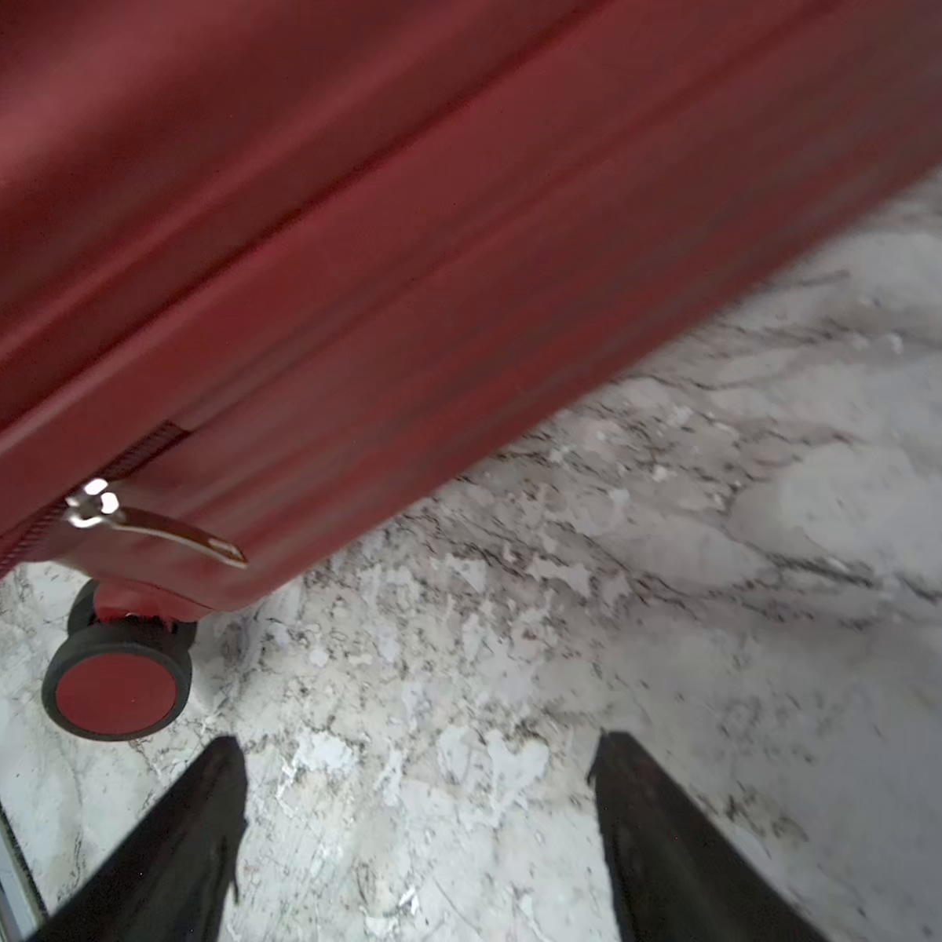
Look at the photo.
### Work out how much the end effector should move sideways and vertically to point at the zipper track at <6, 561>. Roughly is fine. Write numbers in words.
Left: ninety-two millimetres and up: sixteen millimetres.

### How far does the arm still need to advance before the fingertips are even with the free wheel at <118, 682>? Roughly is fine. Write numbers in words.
Seventy-seven millimetres.

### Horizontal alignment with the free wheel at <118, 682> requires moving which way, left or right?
Left.

